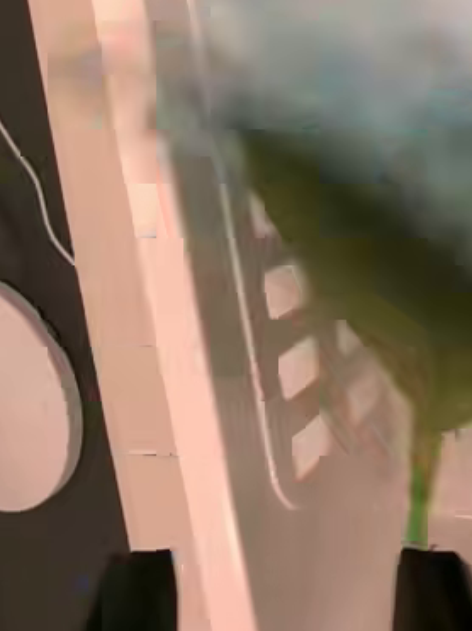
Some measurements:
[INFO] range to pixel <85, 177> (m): 0.33
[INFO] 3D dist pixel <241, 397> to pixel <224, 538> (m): 0.04
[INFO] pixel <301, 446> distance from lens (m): 0.21
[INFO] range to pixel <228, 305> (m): 0.18
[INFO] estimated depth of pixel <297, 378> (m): 0.21
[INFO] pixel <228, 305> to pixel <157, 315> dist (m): 0.02
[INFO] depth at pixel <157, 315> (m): 0.18
